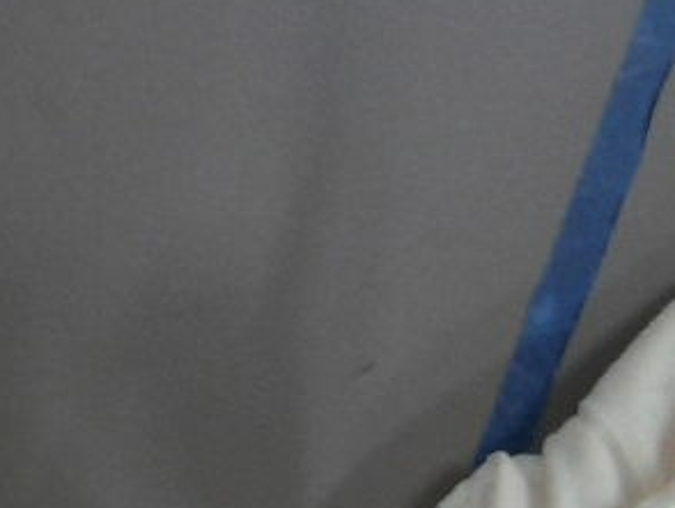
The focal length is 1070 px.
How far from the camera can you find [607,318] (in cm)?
18.7

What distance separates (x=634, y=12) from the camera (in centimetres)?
18.5

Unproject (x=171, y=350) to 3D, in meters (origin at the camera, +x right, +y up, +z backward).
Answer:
(-0.025, -0.014, -0.158)

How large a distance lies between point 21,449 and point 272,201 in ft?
0.17

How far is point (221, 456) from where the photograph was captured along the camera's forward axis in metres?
0.16

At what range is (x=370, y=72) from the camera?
0.17m

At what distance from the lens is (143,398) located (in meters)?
0.16

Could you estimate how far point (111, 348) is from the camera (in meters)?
0.15

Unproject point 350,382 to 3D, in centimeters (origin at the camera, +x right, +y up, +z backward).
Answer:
(0.2, -2.0, -17.0)

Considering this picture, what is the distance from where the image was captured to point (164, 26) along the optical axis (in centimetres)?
15.4

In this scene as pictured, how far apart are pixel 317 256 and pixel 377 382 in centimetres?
2.3

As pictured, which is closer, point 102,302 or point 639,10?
point 102,302

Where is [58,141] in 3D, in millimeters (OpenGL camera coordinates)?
(-40, 16, -150)

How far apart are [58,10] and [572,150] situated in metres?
0.09

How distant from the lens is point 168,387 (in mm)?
158

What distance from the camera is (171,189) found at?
0.514 feet

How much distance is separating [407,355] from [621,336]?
39mm

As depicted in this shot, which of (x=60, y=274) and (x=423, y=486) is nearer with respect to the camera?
(x=60, y=274)

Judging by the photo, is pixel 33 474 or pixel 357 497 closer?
pixel 33 474

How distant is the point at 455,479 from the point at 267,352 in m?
0.04
